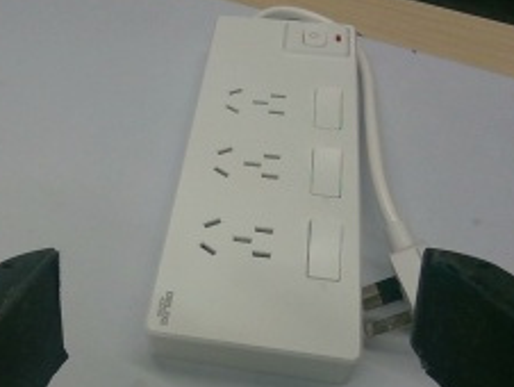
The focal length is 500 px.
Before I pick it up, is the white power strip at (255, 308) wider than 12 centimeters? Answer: Nope.
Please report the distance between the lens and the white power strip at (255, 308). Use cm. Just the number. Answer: 19.9
